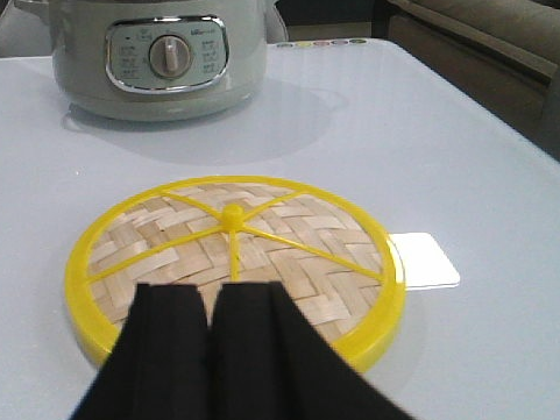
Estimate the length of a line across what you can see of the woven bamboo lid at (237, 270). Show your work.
Physical size: about 21.4 cm
Edges: (68, 265), (402, 276)
Apparent size = sqrt((402 - 68)^2 + (276 - 265)^2) = 334 px
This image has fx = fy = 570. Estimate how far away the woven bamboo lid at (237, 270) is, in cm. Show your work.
Depth = focal length * physical size / apparent size = 570 * 21.4 / 334 = 36.5 cm
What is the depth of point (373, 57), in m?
0.81
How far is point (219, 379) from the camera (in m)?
0.09
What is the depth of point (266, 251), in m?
0.36
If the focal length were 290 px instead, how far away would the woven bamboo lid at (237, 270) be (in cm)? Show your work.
Depth = focal length * physical size / apparent size = 290 * 21.4 / 334 = 18.6 cm
